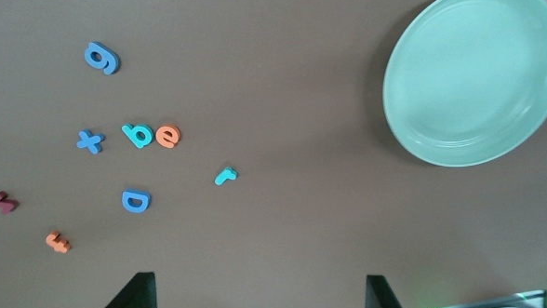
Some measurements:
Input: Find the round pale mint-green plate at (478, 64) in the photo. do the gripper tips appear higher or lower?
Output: Lower.
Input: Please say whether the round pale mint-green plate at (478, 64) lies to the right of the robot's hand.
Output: Yes.
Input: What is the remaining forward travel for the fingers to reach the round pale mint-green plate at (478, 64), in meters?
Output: 0.246
